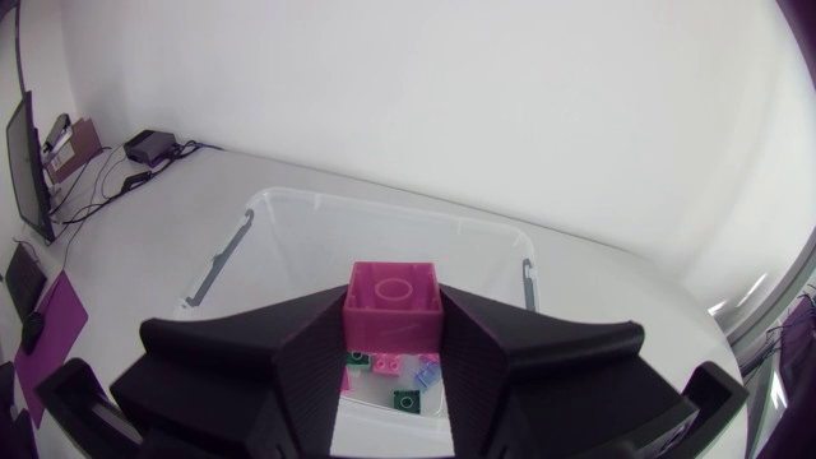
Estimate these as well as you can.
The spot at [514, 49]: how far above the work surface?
31.0cm
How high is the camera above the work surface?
35.9cm
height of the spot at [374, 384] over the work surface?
0.0cm
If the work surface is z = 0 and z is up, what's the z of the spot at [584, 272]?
0.0cm
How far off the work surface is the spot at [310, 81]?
20.3cm
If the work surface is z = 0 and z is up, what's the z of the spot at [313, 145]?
5.7cm
